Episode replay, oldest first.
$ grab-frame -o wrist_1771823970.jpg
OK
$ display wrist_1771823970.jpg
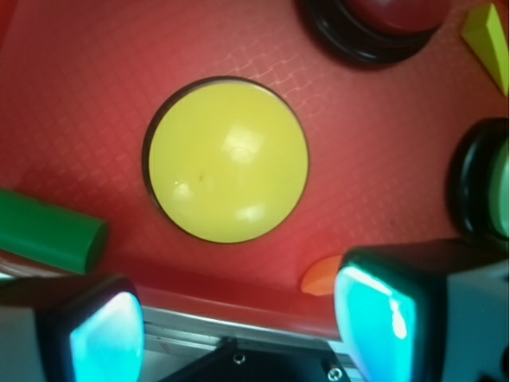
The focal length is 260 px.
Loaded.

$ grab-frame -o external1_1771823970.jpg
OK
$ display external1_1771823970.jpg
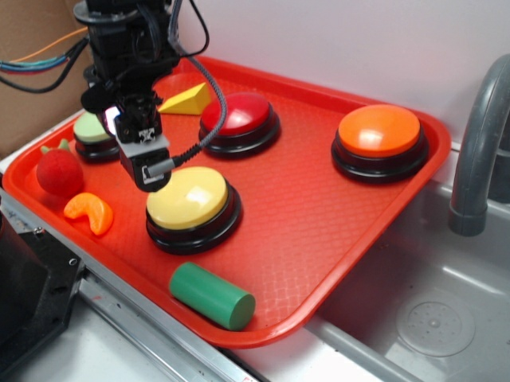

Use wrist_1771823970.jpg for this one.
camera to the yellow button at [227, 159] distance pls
0.111 m
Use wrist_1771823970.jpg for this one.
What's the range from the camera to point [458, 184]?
0.157 m
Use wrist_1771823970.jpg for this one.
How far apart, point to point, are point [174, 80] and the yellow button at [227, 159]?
0.061 m
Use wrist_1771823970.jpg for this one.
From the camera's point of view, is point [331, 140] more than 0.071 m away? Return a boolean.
True
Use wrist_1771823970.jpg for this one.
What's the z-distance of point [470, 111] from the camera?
0.164 m
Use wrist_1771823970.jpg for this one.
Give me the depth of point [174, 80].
0.138 m
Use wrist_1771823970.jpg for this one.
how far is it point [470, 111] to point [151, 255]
0.227 m
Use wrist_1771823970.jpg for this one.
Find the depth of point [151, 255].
0.152 m
